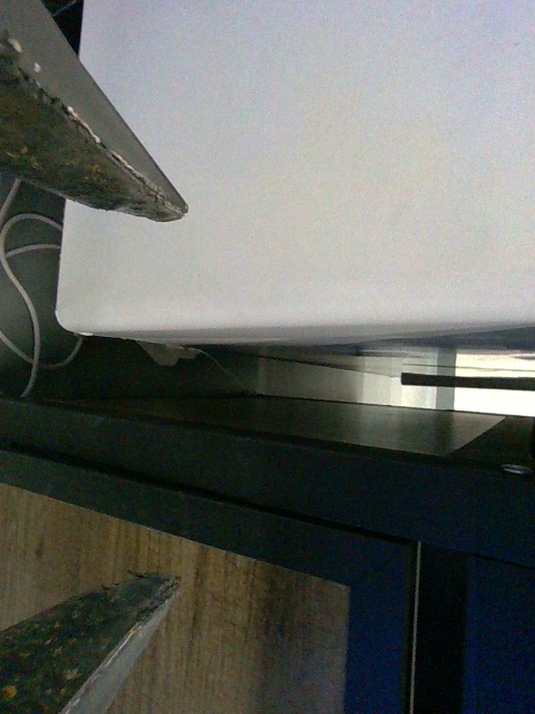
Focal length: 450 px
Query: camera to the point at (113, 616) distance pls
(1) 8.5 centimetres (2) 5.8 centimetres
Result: 1
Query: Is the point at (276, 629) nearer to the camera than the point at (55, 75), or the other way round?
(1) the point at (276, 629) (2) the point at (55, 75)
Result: 2
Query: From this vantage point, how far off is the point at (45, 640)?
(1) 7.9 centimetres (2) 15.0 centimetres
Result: 1
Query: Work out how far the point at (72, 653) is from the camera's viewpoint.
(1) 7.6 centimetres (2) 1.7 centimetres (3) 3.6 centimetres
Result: 1
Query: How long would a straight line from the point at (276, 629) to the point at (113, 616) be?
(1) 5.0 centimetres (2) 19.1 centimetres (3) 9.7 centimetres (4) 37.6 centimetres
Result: 2
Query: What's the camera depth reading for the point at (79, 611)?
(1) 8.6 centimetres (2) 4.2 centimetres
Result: 1
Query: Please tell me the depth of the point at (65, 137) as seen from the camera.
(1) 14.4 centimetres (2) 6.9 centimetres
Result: 2
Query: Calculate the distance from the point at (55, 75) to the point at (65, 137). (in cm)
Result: 0.9 centimetres
